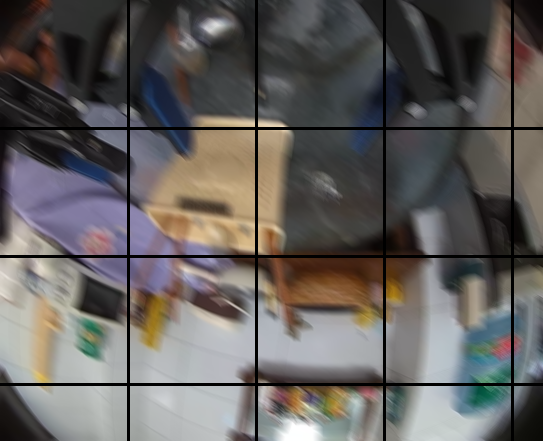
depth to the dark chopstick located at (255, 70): 198 millimetres.
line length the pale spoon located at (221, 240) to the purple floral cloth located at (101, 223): 727 millimetres.
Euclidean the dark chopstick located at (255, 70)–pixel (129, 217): 726 millimetres.
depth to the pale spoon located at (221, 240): 226 millimetres.
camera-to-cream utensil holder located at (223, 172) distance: 210 millimetres.
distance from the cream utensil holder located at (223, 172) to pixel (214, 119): 106 millimetres.
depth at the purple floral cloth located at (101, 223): 615 millimetres.
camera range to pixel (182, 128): 95 millimetres.
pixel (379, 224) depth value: 450 millimetres.
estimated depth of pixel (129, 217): 665 millimetres.
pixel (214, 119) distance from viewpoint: 263 millimetres.
